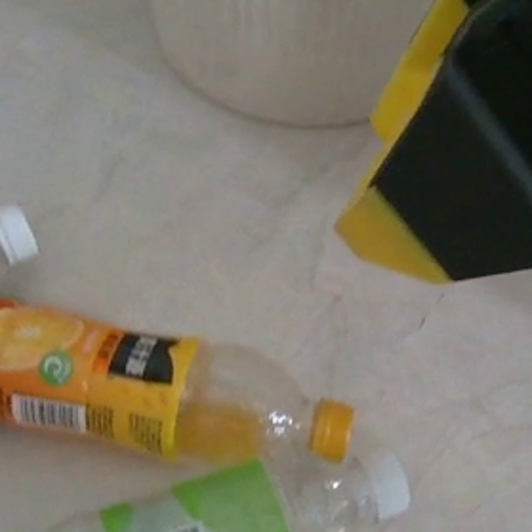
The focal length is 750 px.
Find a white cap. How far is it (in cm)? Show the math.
Location: (6, 222)
Edges: (0, 206), (25, 257)
Span in pixels = √((25 - 0)² + (257 - 206)²) = 57 px
Real span ≈ 2.9 cm
Distance from the camera = focal length × real span / span in pixels = 750 × 2.9 / 57 = 38.2 cm
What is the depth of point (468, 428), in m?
0.426
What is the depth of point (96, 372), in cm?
34.2
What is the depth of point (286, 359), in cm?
43.0
